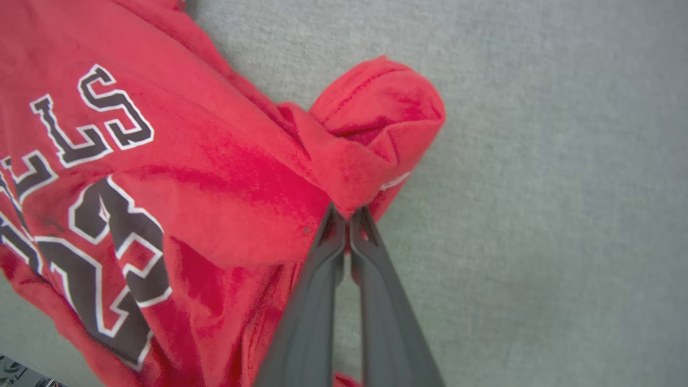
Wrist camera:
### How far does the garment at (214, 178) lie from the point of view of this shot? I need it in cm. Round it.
14 centimeters

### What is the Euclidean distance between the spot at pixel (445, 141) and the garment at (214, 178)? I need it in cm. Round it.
12 centimeters

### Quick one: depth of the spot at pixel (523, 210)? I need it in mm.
137 millimeters

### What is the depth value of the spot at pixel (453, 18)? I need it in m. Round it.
0.15 meters

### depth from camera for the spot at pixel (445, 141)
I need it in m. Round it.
0.14 meters

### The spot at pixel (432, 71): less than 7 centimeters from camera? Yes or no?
No

